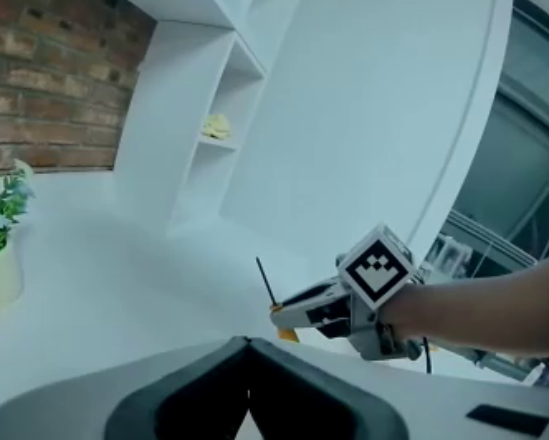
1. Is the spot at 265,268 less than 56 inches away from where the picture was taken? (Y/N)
Y.
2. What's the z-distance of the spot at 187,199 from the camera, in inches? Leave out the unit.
33.0
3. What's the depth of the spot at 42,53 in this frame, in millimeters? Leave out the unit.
319
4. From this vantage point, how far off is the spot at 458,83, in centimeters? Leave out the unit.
86.1
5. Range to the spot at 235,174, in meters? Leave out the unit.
1.085
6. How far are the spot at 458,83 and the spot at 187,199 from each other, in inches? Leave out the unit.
46.8
